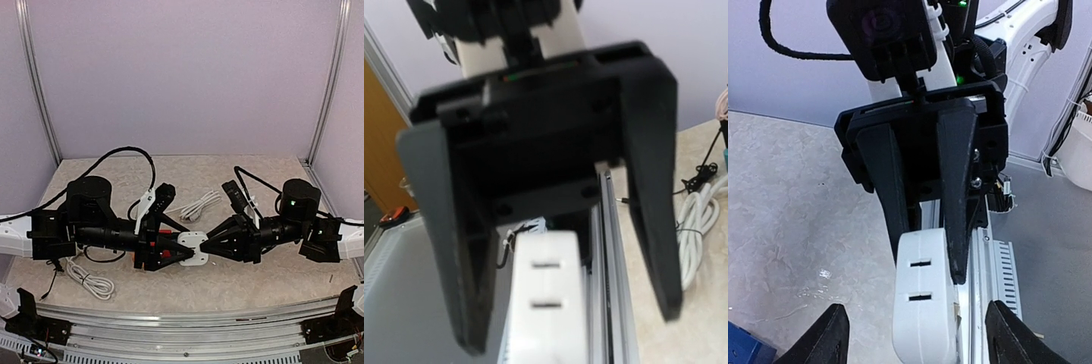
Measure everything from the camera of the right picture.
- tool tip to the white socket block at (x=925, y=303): 0.026 meters.
